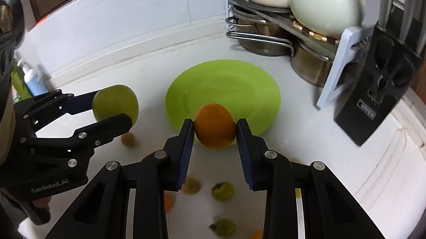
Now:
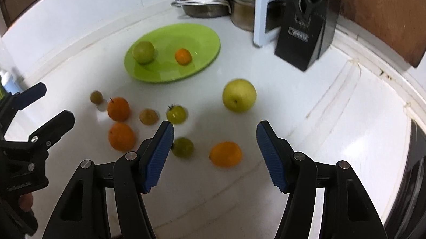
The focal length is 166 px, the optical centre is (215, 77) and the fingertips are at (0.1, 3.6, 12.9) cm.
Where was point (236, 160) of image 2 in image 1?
out of view
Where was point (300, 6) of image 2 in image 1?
[379, 82]
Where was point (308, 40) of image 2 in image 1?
[374, 118]
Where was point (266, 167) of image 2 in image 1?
out of view
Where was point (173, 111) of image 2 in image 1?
[220, 189]
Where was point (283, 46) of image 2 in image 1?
[346, 115]
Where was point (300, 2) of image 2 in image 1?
[381, 78]
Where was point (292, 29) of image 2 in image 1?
[361, 102]
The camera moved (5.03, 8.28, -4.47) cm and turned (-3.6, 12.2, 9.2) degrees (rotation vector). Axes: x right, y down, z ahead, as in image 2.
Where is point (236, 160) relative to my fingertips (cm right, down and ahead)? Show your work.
Match in image 1: out of view, so can't triangulate
Estimated depth ≈ 17.5 cm
Right of the camera ≈ 2.5 cm
Down from the camera ≈ 9.6 cm
From the fingertips = (right, down, depth) − fingertips = (2.5, 9.6, 17.5) − (0.1, 3.6, 12.9) = (2.4, 6.0, 4.6) cm
Between the fingers? no
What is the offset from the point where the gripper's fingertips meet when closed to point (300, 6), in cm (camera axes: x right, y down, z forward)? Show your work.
Match in image 1: (379, 82)
Lens distortion: too large to triangulate
Estimated depth ≈ 24.0 cm
Right of the camera ≈ 14.7 cm
Down from the camera ≈ -12.4 cm
From the fingertips = (right, down, depth) − fingertips = (14.7, -12.4, 24.0) − (0.1, 3.6, 12.9) = (14.6, -16.0, 11.1) cm
Between the fingers? no
